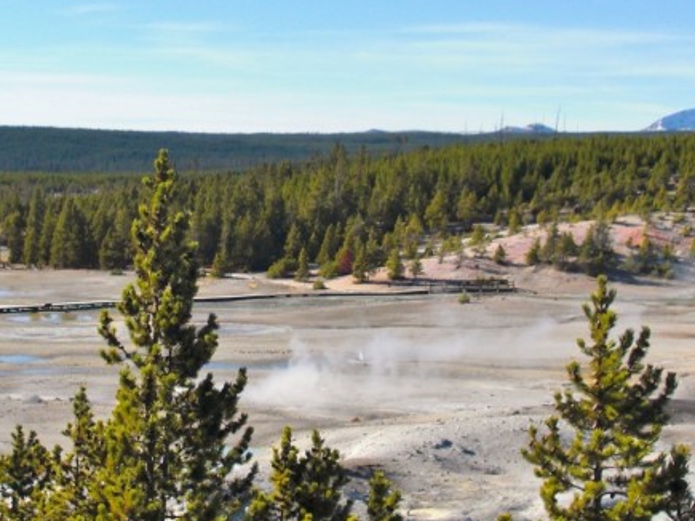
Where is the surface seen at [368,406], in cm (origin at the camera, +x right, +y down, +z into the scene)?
(65, 495, 4183)

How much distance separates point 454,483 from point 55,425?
13.1 meters

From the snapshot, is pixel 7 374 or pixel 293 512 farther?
pixel 7 374

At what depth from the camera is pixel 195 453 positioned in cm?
1688

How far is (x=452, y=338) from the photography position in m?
62.6

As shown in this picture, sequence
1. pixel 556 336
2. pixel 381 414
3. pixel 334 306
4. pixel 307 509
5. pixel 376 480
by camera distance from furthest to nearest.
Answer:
pixel 334 306 → pixel 556 336 → pixel 381 414 → pixel 307 509 → pixel 376 480

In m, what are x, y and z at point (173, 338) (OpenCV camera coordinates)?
(-2.40, 1.07, 16.56)

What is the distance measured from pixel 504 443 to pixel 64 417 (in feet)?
44.9

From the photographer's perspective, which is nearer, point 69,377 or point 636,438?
point 636,438

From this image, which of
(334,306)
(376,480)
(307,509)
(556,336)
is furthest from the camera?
(334,306)

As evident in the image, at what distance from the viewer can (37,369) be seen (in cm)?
4868

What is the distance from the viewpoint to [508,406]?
41.6 meters

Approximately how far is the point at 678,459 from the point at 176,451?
7711mm

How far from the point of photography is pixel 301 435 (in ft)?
118

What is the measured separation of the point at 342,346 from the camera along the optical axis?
192ft

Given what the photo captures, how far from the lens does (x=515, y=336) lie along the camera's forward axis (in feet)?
209

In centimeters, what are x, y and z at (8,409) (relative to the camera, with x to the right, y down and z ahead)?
(-1128, 501, 3964)

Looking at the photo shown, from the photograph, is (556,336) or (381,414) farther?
(556,336)

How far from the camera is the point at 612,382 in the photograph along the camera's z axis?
57.2ft

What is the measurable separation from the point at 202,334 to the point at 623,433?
602 cm

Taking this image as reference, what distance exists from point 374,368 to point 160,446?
34.9 meters

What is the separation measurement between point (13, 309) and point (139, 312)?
56.4 metres

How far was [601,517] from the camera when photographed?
53.8ft
